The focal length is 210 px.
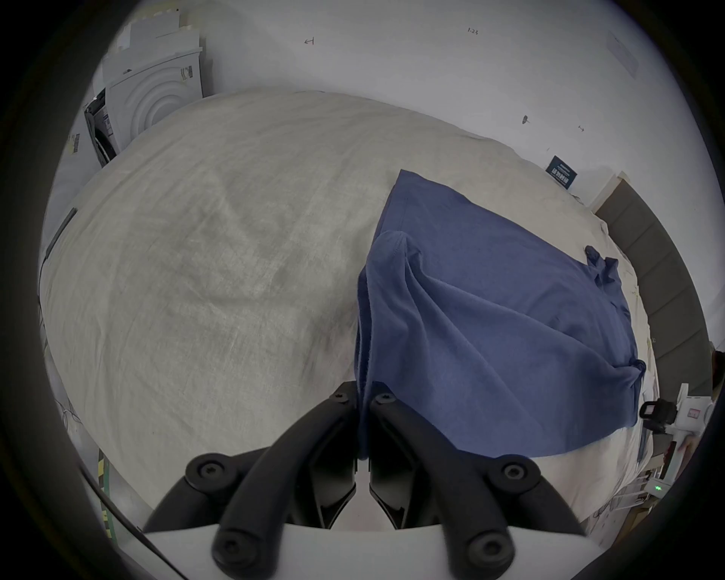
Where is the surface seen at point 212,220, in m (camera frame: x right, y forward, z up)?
(-0.165, 0.190, 0.077)

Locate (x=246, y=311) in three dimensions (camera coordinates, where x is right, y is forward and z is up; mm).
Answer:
(-91, 152, -16)

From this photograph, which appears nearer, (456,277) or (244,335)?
(244,335)

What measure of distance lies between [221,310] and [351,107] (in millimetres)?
667

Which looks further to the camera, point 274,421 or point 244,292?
point 244,292

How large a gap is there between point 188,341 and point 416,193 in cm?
29.7

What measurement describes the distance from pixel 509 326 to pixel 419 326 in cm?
10.9

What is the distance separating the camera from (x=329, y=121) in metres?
0.372

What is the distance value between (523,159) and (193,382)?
3.631ft

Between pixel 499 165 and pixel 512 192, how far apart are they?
16.3cm

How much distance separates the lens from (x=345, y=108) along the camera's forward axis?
18.20 inches

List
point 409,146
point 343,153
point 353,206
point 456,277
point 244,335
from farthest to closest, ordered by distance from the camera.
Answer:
point 409,146
point 343,153
point 353,206
point 456,277
point 244,335

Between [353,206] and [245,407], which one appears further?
[353,206]

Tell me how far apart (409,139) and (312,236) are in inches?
14.19

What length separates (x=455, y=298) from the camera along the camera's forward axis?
180 millimetres

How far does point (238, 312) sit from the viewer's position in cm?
15.0

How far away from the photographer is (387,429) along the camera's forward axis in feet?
0.228

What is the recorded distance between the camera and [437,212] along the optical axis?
247 mm

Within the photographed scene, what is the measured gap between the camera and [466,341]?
163 mm

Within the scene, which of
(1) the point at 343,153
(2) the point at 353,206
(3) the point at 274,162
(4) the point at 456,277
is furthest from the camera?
(1) the point at 343,153

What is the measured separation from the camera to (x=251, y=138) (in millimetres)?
293

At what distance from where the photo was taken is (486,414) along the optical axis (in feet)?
0.460

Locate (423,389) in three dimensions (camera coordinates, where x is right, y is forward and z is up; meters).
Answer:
(0.044, 0.140, -0.071)
